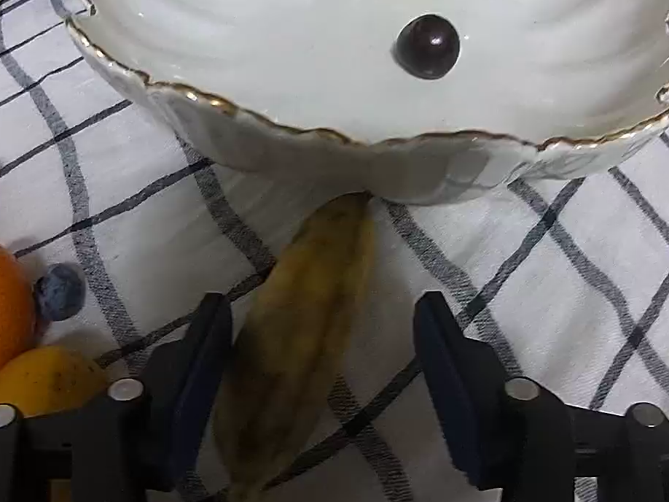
If a text caption were centered exactly between the dark grape at (427, 47) and the blueberry at (59, 291), on which side of the caption would the blueberry at (59, 291) be: right or left?
Left
Were the photo printed and hung upside down on a wall, which of the banana at (302, 341) or the dark grape at (427, 47) would be seen nearer the floor?
The dark grape
To separate the banana at (302, 341) from the blueberry at (59, 291) by inserting the gripper between them, on which side of the banana at (302, 341) does it enter in the image, left or right?
Left
To find the banana at (302, 341) in the image after spotting the dark grape at (427, 47), should I look left or right?
Left
